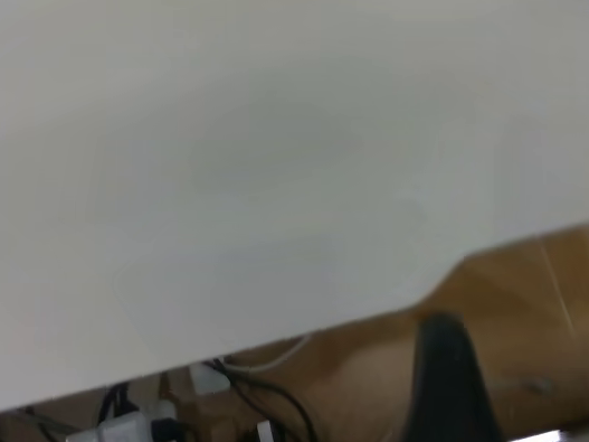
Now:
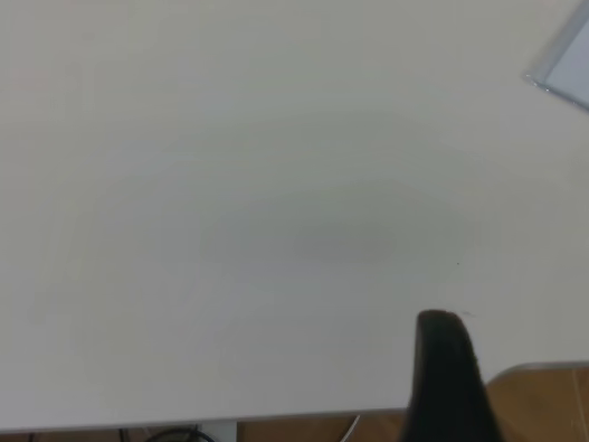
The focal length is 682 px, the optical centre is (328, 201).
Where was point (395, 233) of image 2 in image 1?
[324, 136]
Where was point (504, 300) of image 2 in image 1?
[446, 183]
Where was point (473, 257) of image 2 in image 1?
[408, 146]
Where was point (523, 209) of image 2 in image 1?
[452, 84]
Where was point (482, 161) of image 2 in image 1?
[402, 39]
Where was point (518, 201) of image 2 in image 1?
[445, 76]
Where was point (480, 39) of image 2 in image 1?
out of view
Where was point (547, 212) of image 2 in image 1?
[476, 81]
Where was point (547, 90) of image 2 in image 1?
out of view
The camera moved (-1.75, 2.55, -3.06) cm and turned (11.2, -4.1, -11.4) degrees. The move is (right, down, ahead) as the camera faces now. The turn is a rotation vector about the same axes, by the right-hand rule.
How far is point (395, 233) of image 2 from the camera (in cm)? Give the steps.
In image 1: (324, 136)
Lens distortion: small
Without the rotation = (324, 136) rotated by (-11.2, 4.1, 11.4) degrees = (372, 274)
Parallax in y = 274 - 233 = 41 px
Pixels from centre = 274 - 201 = 73 px
Depth = (focal length * move down - pixels from centre * move ahead) / parallax = (682 * 2.55 - 73 * (-3.06)) / 41 = (1739.1 - (-223.38)) / 41 = 1962.48 / 41 = 47.9 cm
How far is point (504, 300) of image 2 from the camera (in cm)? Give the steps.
In image 1: (446, 183)
Lens distortion: small
Without the rotation = (446, 183) rotated by (-11.2, 4.1, 11.4) degrees = (487, 347)
Parallax in y = 347 - 300 = 47 px
Pixels from centre = 347 - 201 = 146 px
Depth = (focal length * move down - pixels from centre * move ahead) / parallax = (682 * 2.55 - 146 * (-3.06)) / 47 = (1739.1 - (-446.76)) / 47 = 2185.86 / 47 = 46.5 cm
